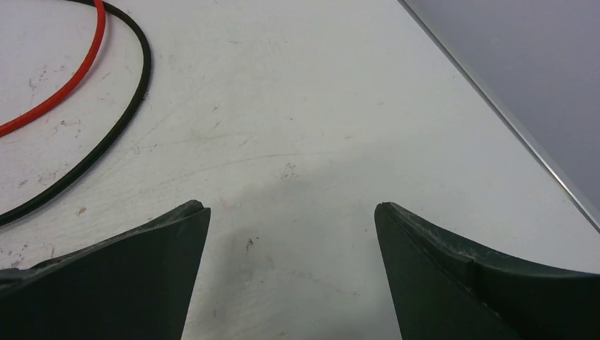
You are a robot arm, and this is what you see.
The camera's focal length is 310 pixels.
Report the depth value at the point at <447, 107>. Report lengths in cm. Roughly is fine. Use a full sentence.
The point at <447, 107> is at a depth of 25 centimetres.
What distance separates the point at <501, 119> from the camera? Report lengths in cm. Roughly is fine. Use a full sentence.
The point at <501, 119> is at a depth of 26 centimetres.
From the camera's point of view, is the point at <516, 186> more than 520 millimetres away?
No
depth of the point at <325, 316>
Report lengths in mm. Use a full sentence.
The camera sees the point at <325, 316> at a depth of 171 millimetres.
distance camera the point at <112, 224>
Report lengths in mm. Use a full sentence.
The camera sees the point at <112, 224> at a depth of 188 millimetres.
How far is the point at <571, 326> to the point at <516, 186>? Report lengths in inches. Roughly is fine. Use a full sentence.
A string stretched from the point at <571, 326> to the point at <516, 186> would measure 8 inches.
